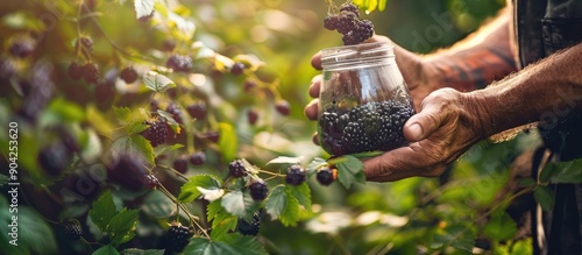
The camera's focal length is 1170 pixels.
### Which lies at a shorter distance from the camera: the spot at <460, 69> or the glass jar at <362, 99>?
the glass jar at <362, 99>

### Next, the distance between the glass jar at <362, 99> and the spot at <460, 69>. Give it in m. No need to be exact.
roughly 0.5 meters

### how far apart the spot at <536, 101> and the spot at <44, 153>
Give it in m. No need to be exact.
roughly 0.6 meters

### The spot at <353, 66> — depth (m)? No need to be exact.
roughly 1.4 meters

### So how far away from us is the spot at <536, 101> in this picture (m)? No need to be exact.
roughly 1.4 meters

